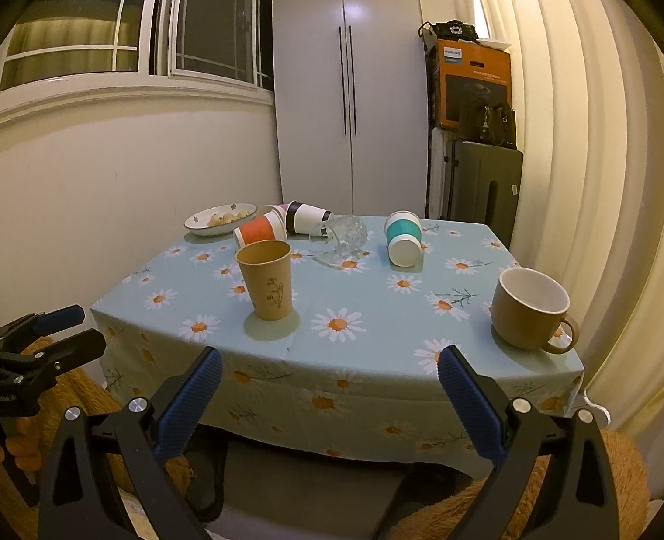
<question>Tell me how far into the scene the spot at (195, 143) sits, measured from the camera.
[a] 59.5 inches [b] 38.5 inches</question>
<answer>b</answer>
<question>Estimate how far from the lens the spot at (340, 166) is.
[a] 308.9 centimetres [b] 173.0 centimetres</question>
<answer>b</answer>
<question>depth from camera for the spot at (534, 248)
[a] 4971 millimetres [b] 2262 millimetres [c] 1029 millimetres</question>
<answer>c</answer>
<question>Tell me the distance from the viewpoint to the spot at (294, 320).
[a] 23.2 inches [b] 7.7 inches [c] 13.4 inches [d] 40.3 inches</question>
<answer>c</answer>
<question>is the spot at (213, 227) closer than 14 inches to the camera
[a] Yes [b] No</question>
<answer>b</answer>
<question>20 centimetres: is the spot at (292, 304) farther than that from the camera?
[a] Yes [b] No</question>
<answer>a</answer>
